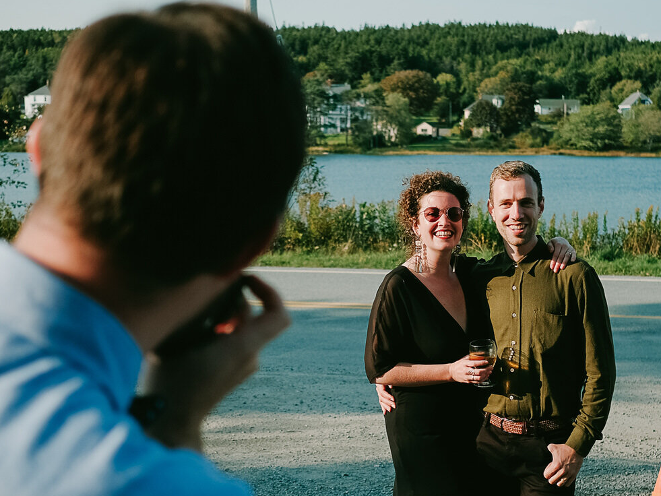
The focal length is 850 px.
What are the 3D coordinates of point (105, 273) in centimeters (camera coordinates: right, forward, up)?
(-23, 85, -3)

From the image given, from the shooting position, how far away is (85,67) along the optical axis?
861 mm

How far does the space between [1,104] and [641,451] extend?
72.4 ft

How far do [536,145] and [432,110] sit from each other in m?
8.31

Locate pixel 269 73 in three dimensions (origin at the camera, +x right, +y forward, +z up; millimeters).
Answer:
(-64, 894, 182)

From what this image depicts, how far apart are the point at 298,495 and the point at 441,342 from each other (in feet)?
7.38

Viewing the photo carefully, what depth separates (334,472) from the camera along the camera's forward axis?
19.8ft

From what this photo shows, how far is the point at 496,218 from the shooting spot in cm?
398

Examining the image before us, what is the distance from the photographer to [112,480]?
2.29 feet

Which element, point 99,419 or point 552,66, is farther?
point 552,66

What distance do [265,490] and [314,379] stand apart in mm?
3031

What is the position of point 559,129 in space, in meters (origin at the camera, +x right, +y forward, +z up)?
(16.18, 60.40, 8.39)

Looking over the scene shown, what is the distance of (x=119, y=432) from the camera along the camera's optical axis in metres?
0.74

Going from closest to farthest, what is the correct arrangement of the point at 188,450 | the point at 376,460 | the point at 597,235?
the point at 188,450
the point at 376,460
the point at 597,235

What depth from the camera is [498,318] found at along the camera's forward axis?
385 cm

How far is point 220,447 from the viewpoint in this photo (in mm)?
6550

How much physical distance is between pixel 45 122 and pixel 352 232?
1912 centimetres

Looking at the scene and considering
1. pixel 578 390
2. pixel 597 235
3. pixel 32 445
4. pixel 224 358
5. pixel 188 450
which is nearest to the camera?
pixel 32 445

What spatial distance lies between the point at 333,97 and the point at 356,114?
4.65m

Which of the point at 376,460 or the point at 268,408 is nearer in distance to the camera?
the point at 376,460

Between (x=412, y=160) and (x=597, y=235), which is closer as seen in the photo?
(x=597, y=235)

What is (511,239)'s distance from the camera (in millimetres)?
3852

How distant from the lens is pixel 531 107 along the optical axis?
62.8 m
